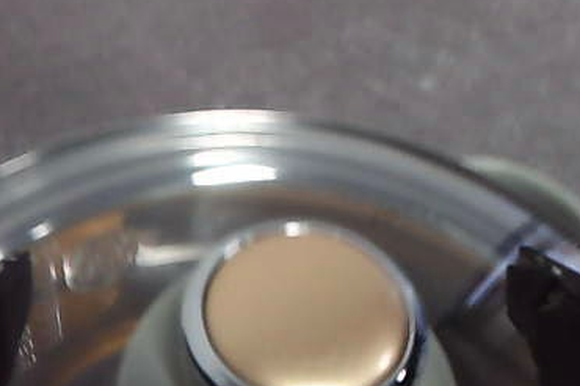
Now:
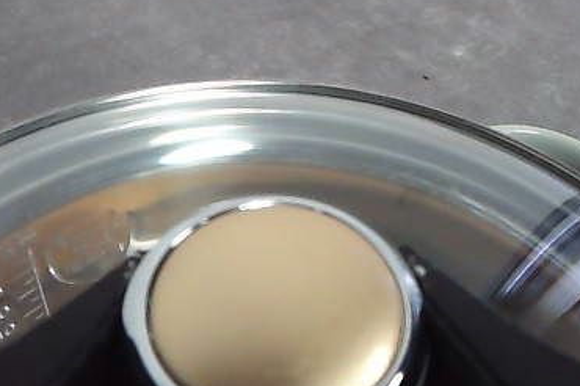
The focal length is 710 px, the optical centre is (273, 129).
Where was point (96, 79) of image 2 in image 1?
[85, 98]
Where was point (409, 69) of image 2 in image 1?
[381, 99]
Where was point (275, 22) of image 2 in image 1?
[255, 50]
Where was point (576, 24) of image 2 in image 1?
[533, 62]
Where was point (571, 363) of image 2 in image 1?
on the gripper
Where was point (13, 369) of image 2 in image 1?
on the gripper
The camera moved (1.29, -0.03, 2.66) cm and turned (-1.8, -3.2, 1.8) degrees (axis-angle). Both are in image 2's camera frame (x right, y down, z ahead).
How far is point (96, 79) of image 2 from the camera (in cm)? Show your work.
In image 1: (85, 98)
Lens distortion: small
Without the rotation = (85, 98) rotated by (1.8, 3.2, -1.8) degrees = (125, 81)
Disparity in x = 125 - 96 = 29 px
Pixels from centre = 125 - 273 = -148 px
Depth = (focal length · move right - pixels from centre · move ahead) / disparity = (710 · 1.29 - (-148) · 2.66) / 29 = (915.9 - (-393.68)) / 29 = 1309.58 / 29 = 45.2 cm
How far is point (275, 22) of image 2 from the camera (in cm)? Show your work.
In image 1: (255, 50)
Lens distortion: small
Without the rotation = (255, 50) rotated by (1.8, 3.2, -1.8) degrees = (292, 27)
Disparity in x = 292 - 275 = 17 px
Pixels from centre = 292 - 273 = 19 px
Depth = (focal length · move right - pixels from centre · move ahead) / disparity = (710 · 1.29 - 19 · 2.66) / 17 = (915.9 - 50.54) / 17 = 865.36 / 17 = 50.9 cm
